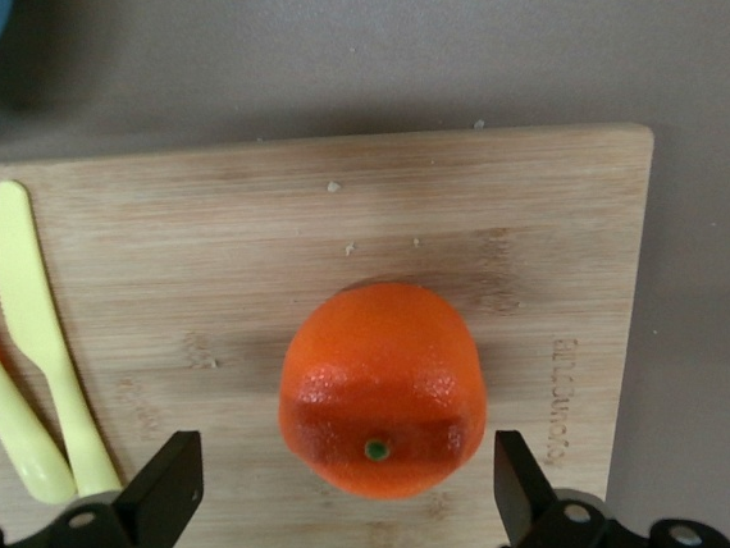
What three-part shift, in the hand's frame, reaches the yellow-green knife, in mm? A rough figure will do.
=> 129 mm left, then 29 mm up, then 40 mm forward
Which way is the orange from the fingertips, left or right, and how far, in mm? A rough figure will do.
=> 11 mm right
Check the wrist cam and decide if the hand goes up or down to aim at the orange.
=> up
Before grasping, in my camera's picture, do I need to go up or down to point straight at the cutting board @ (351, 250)?
=> up
